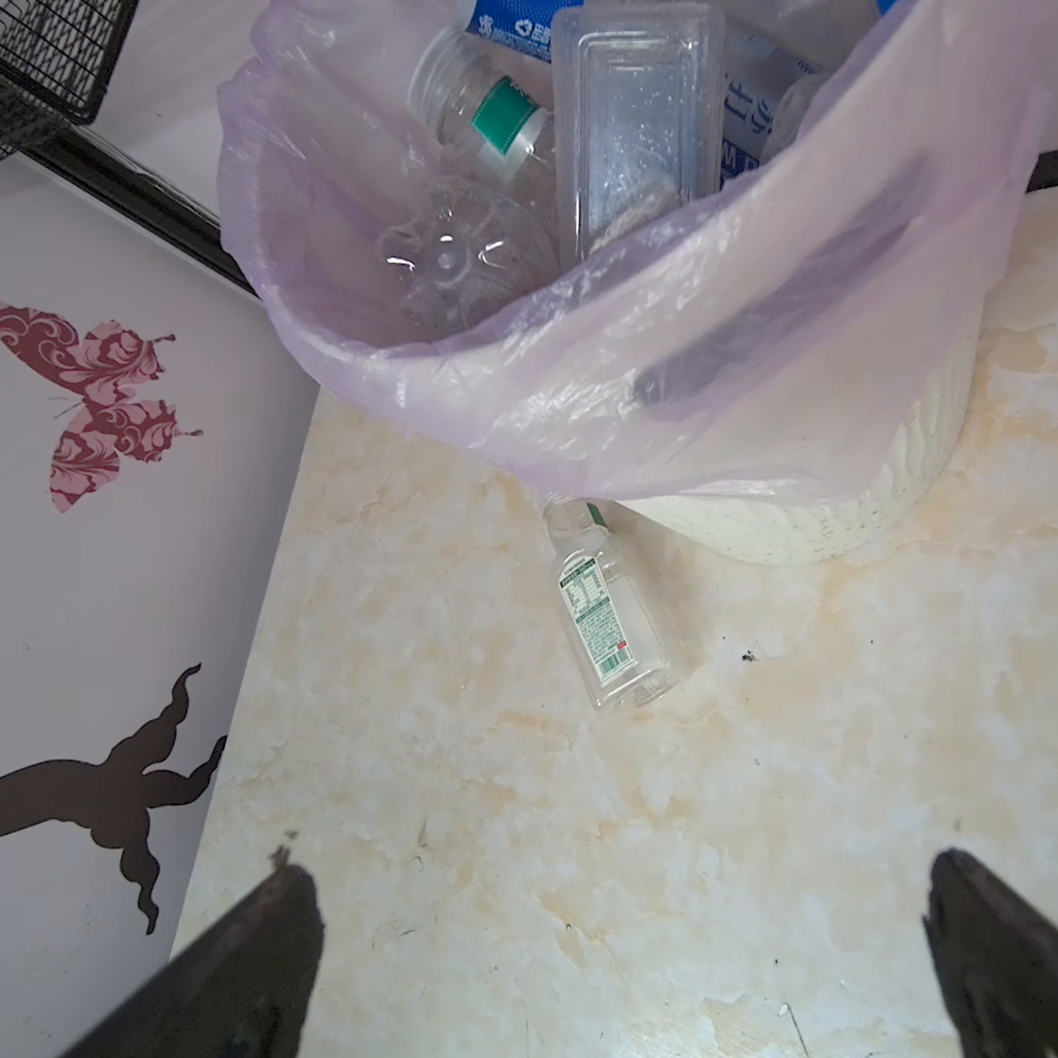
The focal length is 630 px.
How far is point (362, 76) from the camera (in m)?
0.272
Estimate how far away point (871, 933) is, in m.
0.335
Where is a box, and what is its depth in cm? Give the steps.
Location: (639, 105)
Endpoints: (554, 134), (722, 134)
Size in the image = 722 - 554 = 168 px
True size ~ 5.8 cm
Distance = focal length * true size / size in the image = 630 * 5.8 / 168 = 21.8 cm
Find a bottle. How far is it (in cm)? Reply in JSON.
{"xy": [611, 621], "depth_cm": 38.9}
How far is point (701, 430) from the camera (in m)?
0.167
